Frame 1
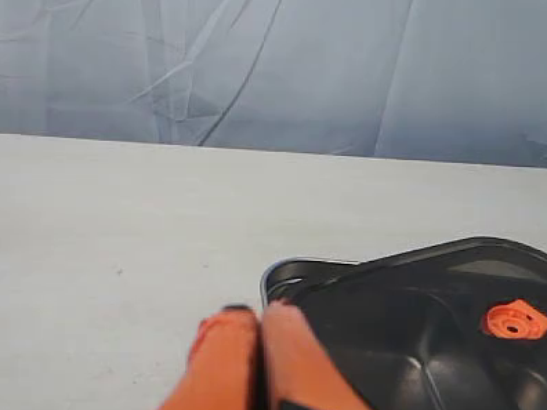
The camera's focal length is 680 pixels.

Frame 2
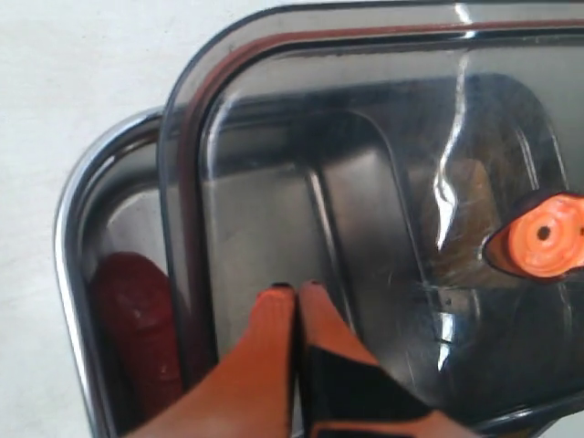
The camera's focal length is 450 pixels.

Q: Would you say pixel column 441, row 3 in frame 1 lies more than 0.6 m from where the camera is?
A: Yes
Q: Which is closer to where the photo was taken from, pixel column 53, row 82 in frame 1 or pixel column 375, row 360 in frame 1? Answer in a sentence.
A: That would be pixel column 375, row 360 in frame 1.
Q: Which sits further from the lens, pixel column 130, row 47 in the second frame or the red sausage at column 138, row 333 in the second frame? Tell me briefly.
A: Pixel column 130, row 47 in the second frame, I'd say.
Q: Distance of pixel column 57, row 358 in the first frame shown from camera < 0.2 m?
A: No
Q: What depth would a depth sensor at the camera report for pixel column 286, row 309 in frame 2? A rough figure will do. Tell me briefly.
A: Maybe 0.10 m.
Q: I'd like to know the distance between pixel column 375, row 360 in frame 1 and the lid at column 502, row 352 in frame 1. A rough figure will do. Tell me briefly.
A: Estimated: 0.08 m.
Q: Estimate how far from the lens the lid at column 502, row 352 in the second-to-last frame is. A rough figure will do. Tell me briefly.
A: About 0.42 m from the camera.
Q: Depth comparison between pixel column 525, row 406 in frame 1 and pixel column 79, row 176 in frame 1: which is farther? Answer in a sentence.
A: Pixel column 79, row 176 in frame 1 is further.
